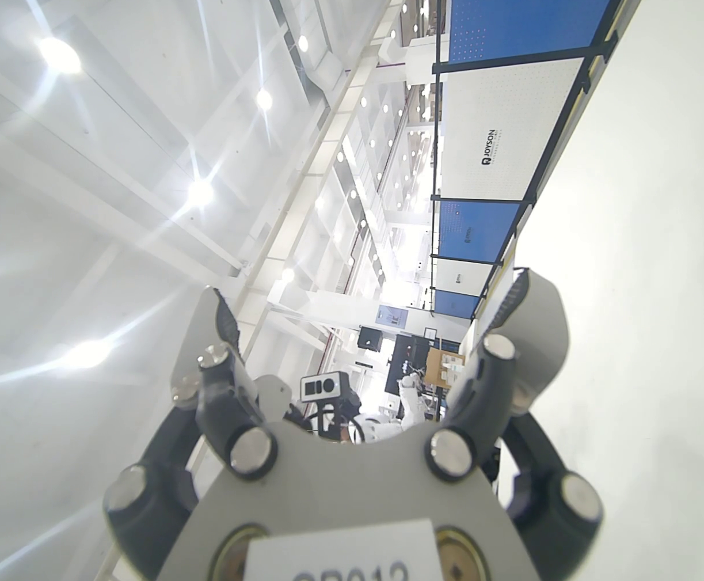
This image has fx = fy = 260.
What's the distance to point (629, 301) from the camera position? ~0.20 m.
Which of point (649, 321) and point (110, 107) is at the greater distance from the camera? Point (110, 107).
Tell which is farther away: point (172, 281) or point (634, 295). Point (172, 281).
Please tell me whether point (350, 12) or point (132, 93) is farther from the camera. Point (350, 12).
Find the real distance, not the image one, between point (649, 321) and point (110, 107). ~4.05 m.
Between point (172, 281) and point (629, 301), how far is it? ~4.01 m.
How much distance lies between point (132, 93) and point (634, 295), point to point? ~4.12 m.
